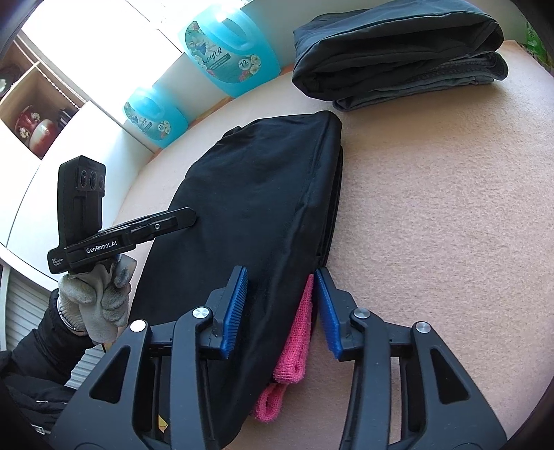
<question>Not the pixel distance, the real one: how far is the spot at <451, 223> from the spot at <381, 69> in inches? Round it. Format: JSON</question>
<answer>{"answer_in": 6}</answer>
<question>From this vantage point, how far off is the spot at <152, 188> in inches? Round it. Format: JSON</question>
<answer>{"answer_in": 17}</answer>
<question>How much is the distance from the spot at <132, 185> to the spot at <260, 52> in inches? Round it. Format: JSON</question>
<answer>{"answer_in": 26}</answer>
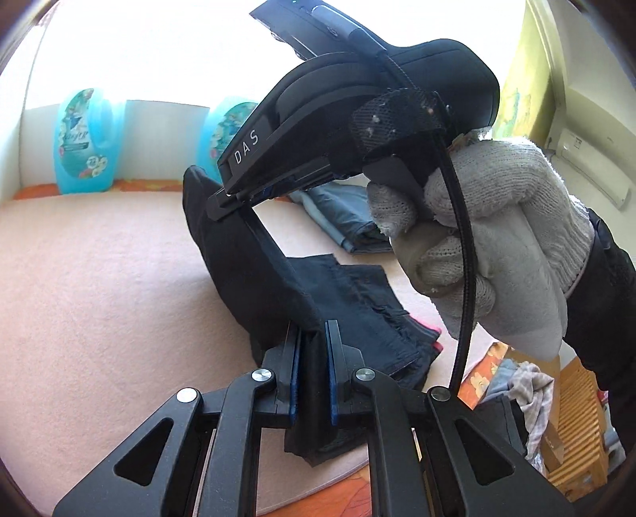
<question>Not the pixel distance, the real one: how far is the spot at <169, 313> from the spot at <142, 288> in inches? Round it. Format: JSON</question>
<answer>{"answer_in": 2}</answer>
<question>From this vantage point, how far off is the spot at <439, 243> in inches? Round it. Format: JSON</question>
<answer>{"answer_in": 4}</answer>
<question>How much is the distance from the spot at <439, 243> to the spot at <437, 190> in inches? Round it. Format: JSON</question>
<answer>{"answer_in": 1}</answer>
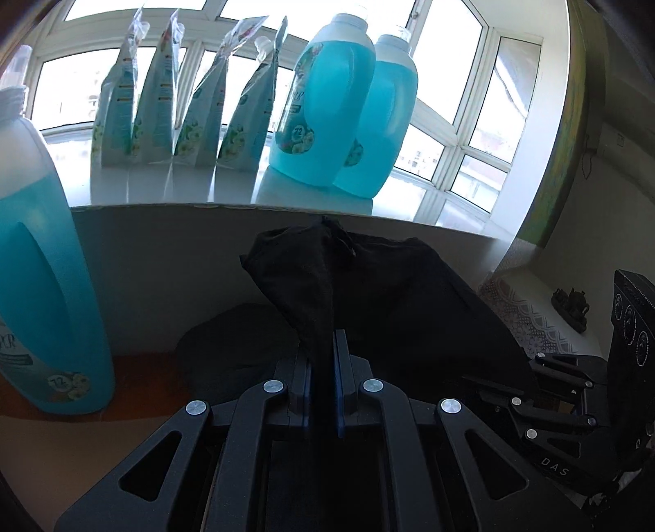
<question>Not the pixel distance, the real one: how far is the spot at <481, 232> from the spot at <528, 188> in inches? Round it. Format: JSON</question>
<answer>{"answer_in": 9}</answer>
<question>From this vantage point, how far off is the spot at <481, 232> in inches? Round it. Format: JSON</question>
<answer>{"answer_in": 22}</answer>
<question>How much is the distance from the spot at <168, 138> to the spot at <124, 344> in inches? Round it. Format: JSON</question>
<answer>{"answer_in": 10}</answer>
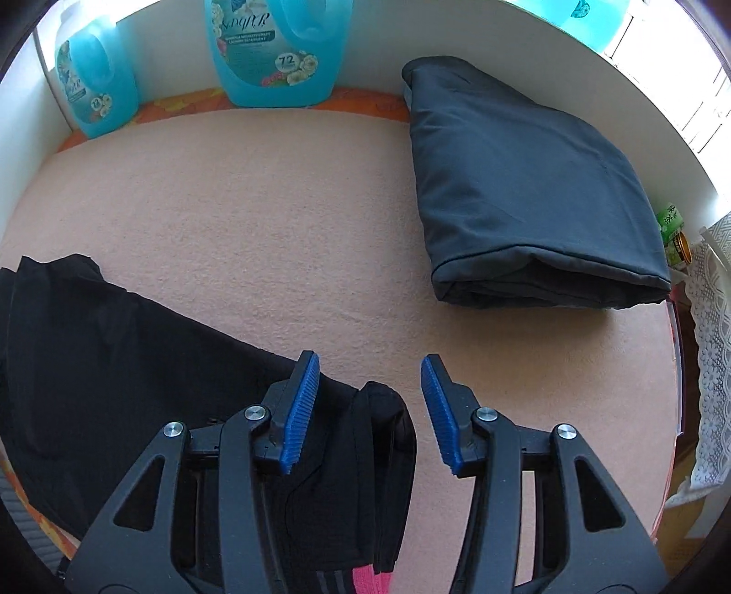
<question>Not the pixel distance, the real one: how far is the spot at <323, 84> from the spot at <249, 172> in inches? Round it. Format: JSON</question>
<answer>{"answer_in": 6}</answer>
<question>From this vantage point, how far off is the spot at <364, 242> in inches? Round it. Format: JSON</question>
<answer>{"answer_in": 7}</answer>
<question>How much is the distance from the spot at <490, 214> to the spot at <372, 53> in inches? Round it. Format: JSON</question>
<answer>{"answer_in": 11}</answer>
